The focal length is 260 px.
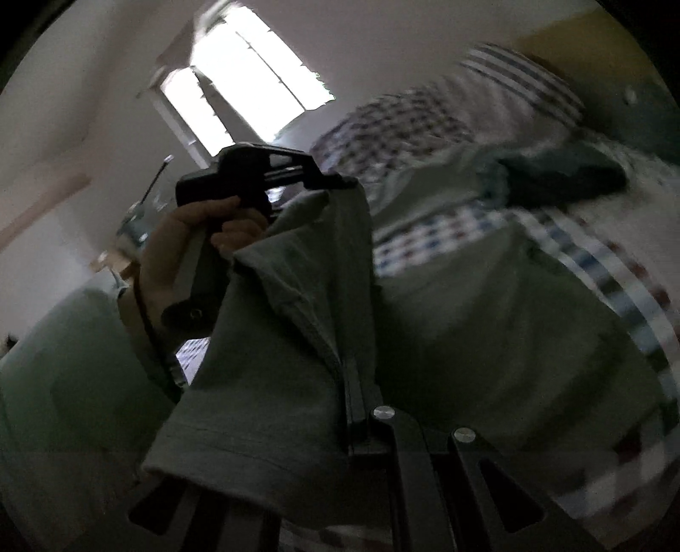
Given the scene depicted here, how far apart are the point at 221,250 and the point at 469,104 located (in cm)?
89.1

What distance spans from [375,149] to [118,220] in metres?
2.272

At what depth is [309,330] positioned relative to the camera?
12.2 cm

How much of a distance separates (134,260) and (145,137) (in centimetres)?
95.6

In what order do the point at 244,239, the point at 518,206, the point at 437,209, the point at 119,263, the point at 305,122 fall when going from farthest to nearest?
the point at 119,263 > the point at 305,122 > the point at 437,209 > the point at 518,206 > the point at 244,239

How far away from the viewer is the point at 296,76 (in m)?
1.123

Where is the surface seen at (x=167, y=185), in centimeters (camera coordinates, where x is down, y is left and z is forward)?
(-77.0, 117.5, 145.1)

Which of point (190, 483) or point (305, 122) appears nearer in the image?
point (190, 483)

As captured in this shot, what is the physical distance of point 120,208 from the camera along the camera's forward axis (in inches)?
64.30

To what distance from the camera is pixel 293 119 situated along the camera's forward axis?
128.3cm

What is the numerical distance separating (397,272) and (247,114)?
55.65 inches

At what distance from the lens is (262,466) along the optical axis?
0.202 ft

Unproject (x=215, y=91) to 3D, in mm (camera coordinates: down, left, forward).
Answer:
(-1175, 691, 1058)

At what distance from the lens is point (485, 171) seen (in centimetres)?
40.3

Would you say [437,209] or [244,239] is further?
[437,209]

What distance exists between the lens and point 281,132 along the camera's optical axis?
1.288 meters

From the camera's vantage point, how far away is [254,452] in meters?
0.065

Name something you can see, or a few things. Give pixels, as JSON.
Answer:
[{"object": "bright window", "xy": [246, 93]}, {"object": "grey-green T-shirt", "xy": [488, 322]}, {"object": "sleeve", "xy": [238, 424]}]
